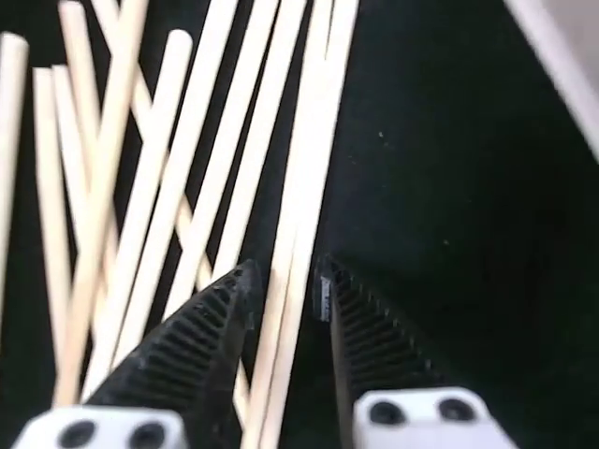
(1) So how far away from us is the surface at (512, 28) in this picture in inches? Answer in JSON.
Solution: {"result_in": 4.7}
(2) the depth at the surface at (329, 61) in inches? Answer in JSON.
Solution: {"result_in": 4.6}
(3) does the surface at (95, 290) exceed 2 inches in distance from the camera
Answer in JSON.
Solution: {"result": true}
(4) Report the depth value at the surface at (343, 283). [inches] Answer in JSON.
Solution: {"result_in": 4.6}
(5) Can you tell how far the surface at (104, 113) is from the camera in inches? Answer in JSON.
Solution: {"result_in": 4.5}
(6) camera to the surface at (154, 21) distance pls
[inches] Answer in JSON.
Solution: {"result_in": 4.4}
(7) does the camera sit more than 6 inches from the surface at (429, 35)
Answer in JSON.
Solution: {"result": false}
